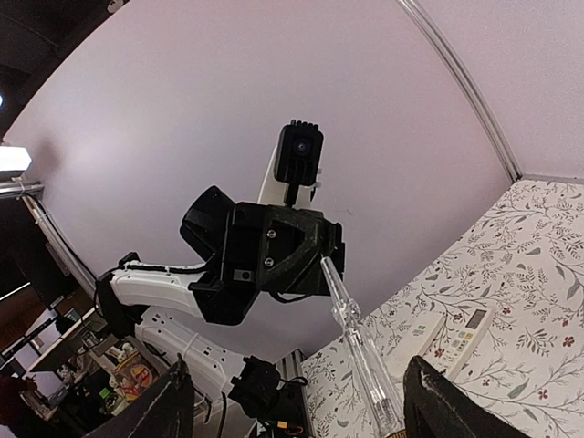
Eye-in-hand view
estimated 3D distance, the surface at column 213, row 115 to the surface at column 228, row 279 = 47.7 cm
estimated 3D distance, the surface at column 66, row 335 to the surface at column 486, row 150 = 125.6 cm
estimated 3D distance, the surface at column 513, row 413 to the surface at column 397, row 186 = 52.2 cm
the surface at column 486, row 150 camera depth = 68.7 cm
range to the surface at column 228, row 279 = 23.9 cm
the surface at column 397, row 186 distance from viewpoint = 67.8 cm
